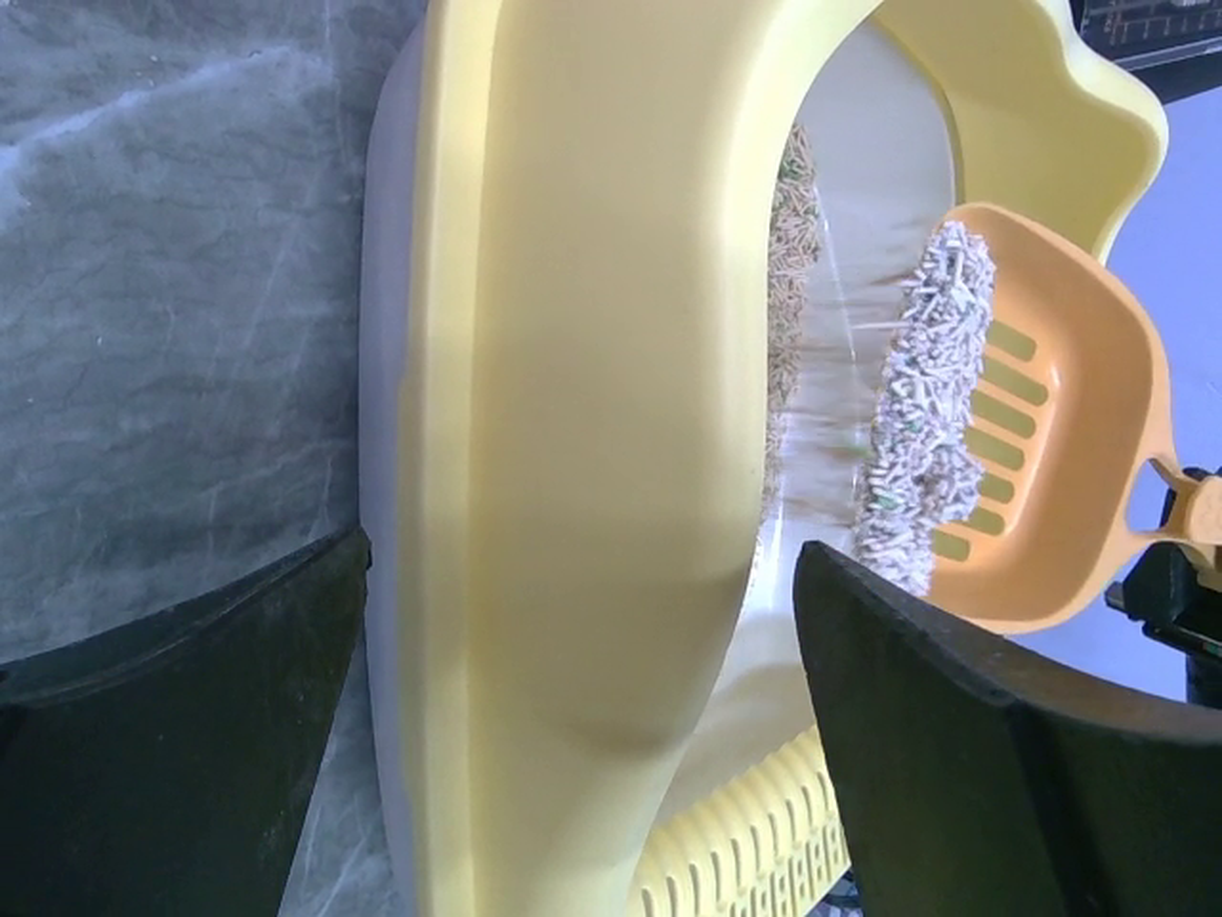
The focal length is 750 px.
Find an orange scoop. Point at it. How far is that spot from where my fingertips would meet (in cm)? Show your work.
Where the fingertips would meet: at (578, 552), depth ≈ 14.9 cm
Orange scoop: at (1072, 400), depth ≈ 23.1 cm
Ahead = object depth − fingertip depth = 23.1 − 14.9 = 8.2 cm
Right of the fingertips ≈ 15.0 cm
Down from the fingertips ≈ -3.7 cm
Distance = √(ahead² + right² + down²) = √(8.2² + 15.0² + (-3.7)²) = 17.5 cm
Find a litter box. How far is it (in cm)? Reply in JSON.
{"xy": [596, 730], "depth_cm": 15.0}
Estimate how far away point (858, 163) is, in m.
0.335
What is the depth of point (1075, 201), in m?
0.277
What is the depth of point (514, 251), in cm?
14.6
